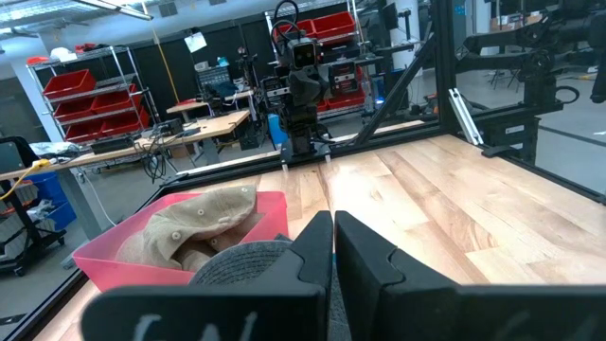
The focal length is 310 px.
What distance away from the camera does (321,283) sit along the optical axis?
60 millimetres

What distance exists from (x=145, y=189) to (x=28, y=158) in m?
1.18

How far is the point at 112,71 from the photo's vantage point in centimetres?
367.8

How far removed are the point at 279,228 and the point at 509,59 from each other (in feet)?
2.44

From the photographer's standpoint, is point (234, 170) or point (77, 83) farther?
point (77, 83)

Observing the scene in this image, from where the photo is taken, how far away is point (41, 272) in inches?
91.45

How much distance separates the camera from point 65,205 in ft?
9.73

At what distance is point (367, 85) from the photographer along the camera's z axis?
3.61 meters

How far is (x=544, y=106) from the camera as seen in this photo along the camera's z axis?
0.74 metres

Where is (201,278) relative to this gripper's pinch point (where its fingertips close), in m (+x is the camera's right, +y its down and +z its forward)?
(-0.095, 0.067, 0.140)

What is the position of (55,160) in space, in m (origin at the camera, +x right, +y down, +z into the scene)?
(-1.702, -0.088, 2.062)

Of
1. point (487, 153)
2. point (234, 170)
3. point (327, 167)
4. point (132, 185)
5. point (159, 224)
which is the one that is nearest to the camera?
point (159, 224)

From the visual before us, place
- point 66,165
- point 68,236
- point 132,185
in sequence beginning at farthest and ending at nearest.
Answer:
1. point 132,185
2. point 68,236
3. point 66,165

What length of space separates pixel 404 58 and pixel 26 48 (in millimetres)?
4966

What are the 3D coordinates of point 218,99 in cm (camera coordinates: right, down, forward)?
(-94.3, -79.4, 330.4)

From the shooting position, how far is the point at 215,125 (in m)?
2.14

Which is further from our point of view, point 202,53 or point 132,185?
point 202,53

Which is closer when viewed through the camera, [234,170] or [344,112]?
[234,170]

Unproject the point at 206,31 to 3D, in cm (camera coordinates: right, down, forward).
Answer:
(-126.9, -182.2, 391.8)

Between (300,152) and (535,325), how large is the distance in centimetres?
73.9

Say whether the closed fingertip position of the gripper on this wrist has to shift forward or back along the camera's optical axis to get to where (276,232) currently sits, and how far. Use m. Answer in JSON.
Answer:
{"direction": "forward", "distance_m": 0.326}

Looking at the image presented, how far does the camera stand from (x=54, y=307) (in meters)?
0.42

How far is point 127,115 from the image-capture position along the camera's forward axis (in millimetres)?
3523

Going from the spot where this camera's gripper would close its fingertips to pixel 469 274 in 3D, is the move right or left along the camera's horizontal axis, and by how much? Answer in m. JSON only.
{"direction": "right", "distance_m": 0.167}

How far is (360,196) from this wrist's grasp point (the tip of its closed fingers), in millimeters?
449

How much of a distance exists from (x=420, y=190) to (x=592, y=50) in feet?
1.70

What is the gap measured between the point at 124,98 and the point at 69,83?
62.1cm
